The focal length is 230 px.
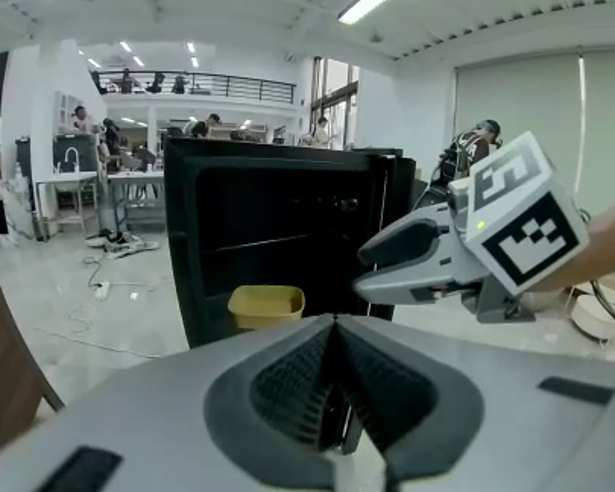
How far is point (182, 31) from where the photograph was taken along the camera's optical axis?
2122 millimetres

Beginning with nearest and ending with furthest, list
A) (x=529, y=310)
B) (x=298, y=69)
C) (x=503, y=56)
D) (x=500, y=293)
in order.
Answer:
1. (x=500, y=293)
2. (x=529, y=310)
3. (x=503, y=56)
4. (x=298, y=69)

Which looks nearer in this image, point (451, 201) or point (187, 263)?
point (451, 201)

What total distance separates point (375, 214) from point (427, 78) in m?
3.736

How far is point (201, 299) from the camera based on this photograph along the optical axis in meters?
0.299

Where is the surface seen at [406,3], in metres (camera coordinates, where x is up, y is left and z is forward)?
(2.617, -1.061, 1.518)

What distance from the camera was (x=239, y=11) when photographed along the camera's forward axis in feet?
6.242

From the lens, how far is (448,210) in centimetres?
19.1

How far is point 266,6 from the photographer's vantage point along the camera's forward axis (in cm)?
184.3

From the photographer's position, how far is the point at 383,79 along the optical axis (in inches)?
132.16

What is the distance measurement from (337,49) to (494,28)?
2.228m

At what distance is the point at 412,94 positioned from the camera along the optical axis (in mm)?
2973

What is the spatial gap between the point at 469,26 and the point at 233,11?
303.5 cm

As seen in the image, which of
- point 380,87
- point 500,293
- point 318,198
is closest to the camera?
point 500,293

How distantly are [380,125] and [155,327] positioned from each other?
4.287m

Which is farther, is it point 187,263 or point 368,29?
point 368,29

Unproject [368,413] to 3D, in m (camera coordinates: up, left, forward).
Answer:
(-0.073, -0.024, 0.088)

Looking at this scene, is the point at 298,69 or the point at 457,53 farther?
the point at 298,69

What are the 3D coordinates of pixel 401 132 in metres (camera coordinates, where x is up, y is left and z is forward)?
(1.882, -1.590, 3.352)

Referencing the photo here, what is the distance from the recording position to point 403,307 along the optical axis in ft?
5.518

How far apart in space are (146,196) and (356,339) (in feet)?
12.375

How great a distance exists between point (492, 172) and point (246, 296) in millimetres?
540

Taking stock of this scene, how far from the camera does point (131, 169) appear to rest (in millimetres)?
2725
